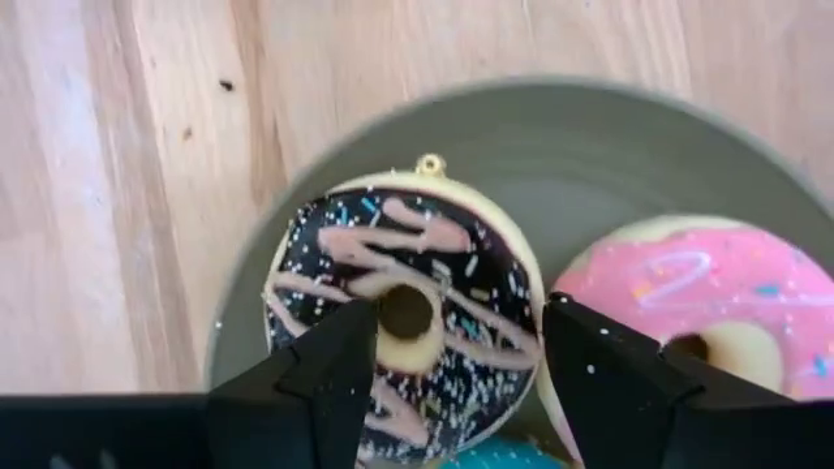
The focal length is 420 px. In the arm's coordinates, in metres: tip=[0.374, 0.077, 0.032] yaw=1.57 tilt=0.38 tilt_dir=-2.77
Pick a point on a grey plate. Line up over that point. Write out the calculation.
Grey plate: at (588, 143)
Where the gripper would land: (459, 305)
Error right in the picture ≈ 0.040 m
Error up in the picture ≈ 0.048 m
Picture right, in the arm's axes = (cos(yaw), sin(yaw)) = (cos(1.57), sin(1.57)) = (0.001, 1.000)
Picture up, in the arm's axes = (-sin(yaw), cos(yaw)) = (-1.000, 0.001)
Move = error right · picture right + error up · picture up = 0.040 · (0.001, 1.000) + 0.048 · (-1.000, 0.001) = (-0.048, 0.040) m
Target = tip + move = (0.374, 0.077) + (-0.048, 0.040) = (0.326, 0.117) m
Distance to move = √((-0.048)² + 0.040²) = 0.062 m
Lined up before moving (within 0.02 m)? 0.062 ≥ 0.02, so no
